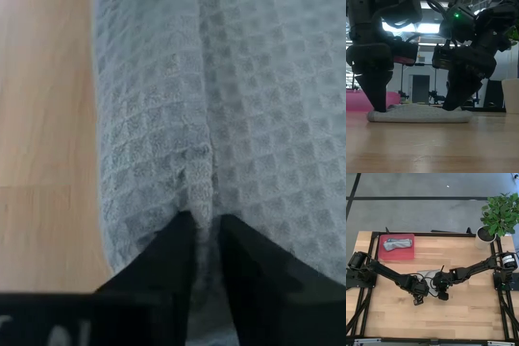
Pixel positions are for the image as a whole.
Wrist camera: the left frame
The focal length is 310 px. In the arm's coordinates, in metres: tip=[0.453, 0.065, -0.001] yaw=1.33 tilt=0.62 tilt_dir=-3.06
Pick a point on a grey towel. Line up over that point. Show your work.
Grey towel: pixel (197, 196)
Spot straight below the gripper: (211, 227)
Gap right in the image ~ -0.002 m
Gap up in the image ~ 0.009 m
Image right, in the arm's axes = (cos(yaw), sin(yaw)) = (cos(1.33), sin(1.33)) = (0.238, 0.971)
Image up, in the arm's axes = (-sin(yaw), cos(yaw)) = (-0.971, 0.238)
Move = gap right * image right + gap up * image up = -0.002 * (0.238, 0.971) + 0.009 * (-0.971, 0.238) = (-0.009, 0.000) m
Target = tip + move = (0.453, 0.065) + (-0.009, 0.000) = (0.444, 0.065) m
Length of the move = sqrt((-0.009)**2 + 0.000**2) = 0.009 m
Lined up already (within 0.02 m)? 0.009 < 0.02, so yes
